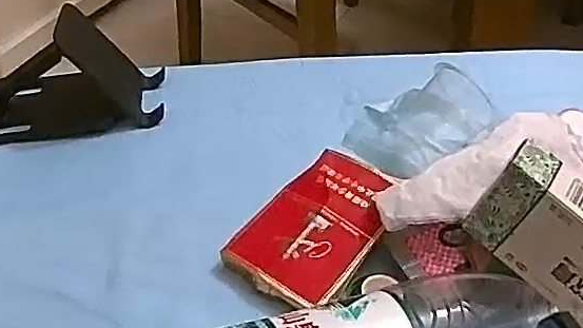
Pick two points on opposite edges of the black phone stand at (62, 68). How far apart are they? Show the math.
Real span ≈ 8.8 cm
Endpoints: (58, 17), (69, 137)
Span in the image = √((69 − 58)² + (137 − 17)²) = 121 px
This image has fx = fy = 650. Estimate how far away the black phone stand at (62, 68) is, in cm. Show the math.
Distance from the camera = focal length × real span ÷ span in the image = 650 × 8.8 ÷ 121 = 47.3 cm
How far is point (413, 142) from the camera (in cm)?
39.4
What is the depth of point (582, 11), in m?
1.503
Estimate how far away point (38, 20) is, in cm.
140.4
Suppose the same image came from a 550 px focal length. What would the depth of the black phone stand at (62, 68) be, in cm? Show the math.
Distance from the camera = focal length × real span ÷ span in the image = 550 × 8.8 ÷ 121 = 40.0 cm
